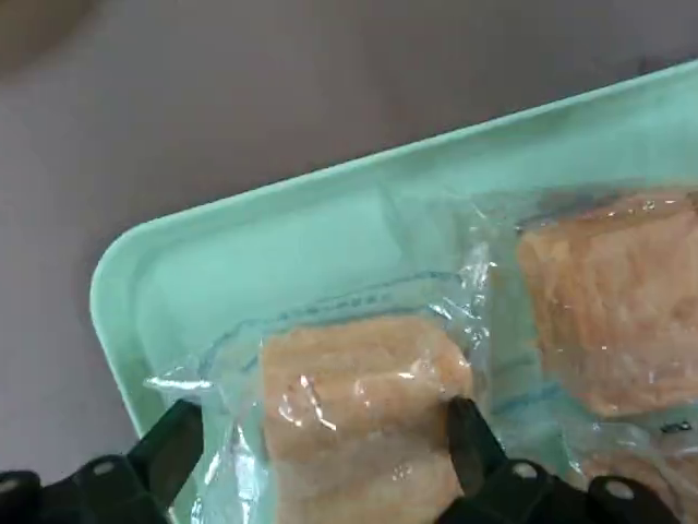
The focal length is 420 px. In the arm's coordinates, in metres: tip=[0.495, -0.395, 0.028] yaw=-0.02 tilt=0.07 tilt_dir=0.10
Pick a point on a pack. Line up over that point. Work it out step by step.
Pack: at (360, 377)
Spot straight below the gripper: (328, 405)
Error right in the picture ≈ 0.011 m
Error up in the picture ≈ 0.017 m
Picture right, in the arm's axes = (cos(yaw), sin(yaw)) = (cos(-0.02), sin(-0.02)) = (1.000, -0.020)
Picture up, in the arm's axes = (-sin(yaw), cos(yaw)) = (0.020, 1.000)
Move = error right · picture right + error up · picture up = 0.011 · (1.000, -0.020) + 0.017 · (0.020, 1.000) = (0.011, 0.017) m
New position = tip + move = (0.495, -0.395) + (0.011, 0.017) = (0.506, -0.378) m
Length of the move = √(0.011² + 0.017²) = 0.02025 m
Lined up already (within 0.02 m)? 0.02025 ≥ 0.02, so no
